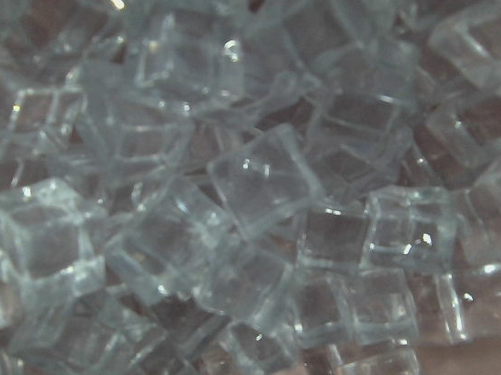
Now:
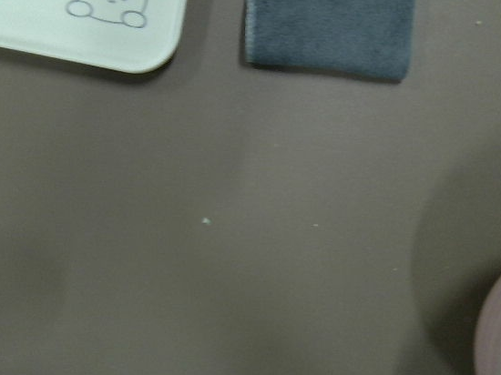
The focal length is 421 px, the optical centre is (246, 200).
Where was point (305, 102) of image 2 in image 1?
out of view
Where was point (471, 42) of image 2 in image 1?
out of view
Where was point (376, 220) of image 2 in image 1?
out of view
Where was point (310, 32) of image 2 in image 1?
out of view
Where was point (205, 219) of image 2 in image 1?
out of view
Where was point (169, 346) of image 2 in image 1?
out of view
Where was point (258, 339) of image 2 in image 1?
out of view
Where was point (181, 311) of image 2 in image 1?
out of view
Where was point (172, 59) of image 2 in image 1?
out of view
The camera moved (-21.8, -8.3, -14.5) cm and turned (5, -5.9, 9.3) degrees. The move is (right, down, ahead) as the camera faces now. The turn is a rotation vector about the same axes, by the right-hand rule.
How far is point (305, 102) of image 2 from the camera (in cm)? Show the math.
Match in image 1: out of view, so can't triangulate
Depth by eye ≈ 31.9 cm
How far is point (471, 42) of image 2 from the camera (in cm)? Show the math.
Match in image 1: out of view, so can't triangulate
Depth by eye ≈ 31.8 cm
